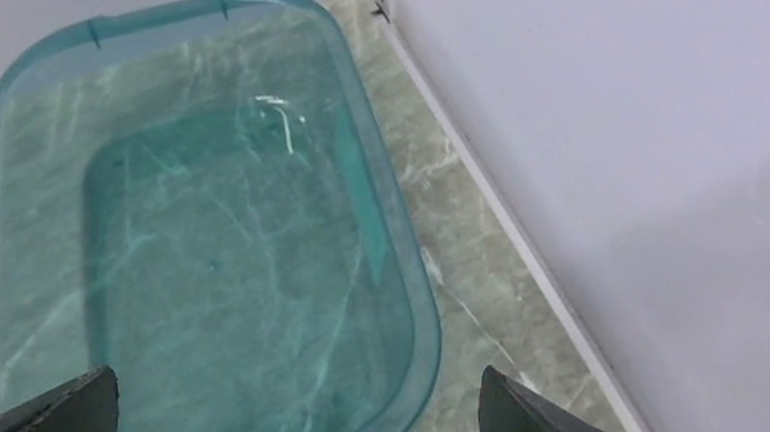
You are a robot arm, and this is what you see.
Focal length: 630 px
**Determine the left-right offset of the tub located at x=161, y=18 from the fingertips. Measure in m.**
Left 0.114 meters.

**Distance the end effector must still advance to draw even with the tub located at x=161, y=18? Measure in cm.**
38.6 centimeters.

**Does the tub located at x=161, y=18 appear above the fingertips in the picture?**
Yes.

